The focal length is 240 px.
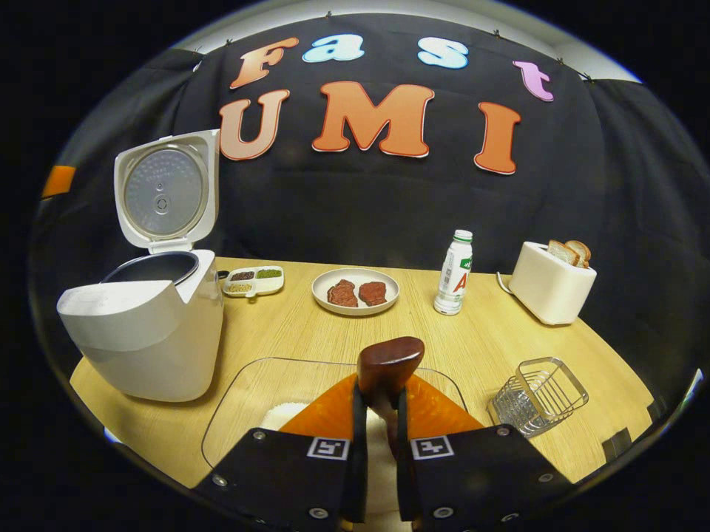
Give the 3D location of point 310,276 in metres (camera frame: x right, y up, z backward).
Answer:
(-0.124, -0.034, -0.658)

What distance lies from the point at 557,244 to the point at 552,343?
0.868ft

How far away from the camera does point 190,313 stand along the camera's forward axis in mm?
231

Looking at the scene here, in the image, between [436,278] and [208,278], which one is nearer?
[208,278]

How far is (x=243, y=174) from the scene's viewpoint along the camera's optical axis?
711 mm

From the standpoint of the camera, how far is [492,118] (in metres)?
0.552

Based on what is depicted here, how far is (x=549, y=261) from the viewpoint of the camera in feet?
1.301

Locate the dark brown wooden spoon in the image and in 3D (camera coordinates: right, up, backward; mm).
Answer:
(387, 369), at (14, -51, -94)

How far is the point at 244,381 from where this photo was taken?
0.278 m

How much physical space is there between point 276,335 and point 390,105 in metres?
0.780

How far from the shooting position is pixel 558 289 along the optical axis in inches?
14.10

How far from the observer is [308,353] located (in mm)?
353

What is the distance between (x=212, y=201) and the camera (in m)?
0.358

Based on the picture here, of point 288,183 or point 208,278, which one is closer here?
point 208,278

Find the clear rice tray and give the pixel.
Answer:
(236, 400)

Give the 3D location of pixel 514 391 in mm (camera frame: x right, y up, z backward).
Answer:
(171, -158, -182)

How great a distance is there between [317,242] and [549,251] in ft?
2.322

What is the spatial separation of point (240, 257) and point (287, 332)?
1.885ft

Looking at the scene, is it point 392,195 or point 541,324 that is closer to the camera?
point 541,324
